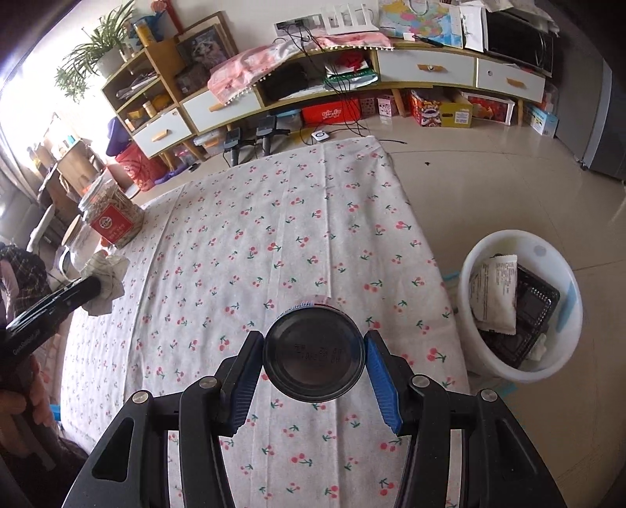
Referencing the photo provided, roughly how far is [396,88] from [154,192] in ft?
4.868

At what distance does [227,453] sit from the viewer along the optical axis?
17.8 cm

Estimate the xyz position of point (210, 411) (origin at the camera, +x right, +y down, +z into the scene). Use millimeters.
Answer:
(-32, 42, 61)

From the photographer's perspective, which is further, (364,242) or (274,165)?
(274,165)

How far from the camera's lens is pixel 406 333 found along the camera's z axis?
206mm

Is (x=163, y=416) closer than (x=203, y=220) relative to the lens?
Yes

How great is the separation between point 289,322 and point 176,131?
1330 millimetres

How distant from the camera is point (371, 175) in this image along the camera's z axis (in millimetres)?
318

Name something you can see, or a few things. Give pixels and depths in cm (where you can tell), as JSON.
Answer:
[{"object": "red can", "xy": [314, 353], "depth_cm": 10.7}, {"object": "white bin", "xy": [520, 375]}]

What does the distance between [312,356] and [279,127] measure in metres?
1.194

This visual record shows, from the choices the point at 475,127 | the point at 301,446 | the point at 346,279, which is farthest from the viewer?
the point at 475,127

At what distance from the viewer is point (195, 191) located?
40.9 cm

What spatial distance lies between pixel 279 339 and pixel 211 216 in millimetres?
315

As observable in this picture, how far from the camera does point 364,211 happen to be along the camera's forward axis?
0.282m

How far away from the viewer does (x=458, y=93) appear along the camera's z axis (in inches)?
30.98

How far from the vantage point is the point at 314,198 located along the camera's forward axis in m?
0.309

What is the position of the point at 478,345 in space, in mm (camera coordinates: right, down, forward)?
(162, 69, 191)

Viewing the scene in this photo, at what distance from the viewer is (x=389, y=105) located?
91.5cm
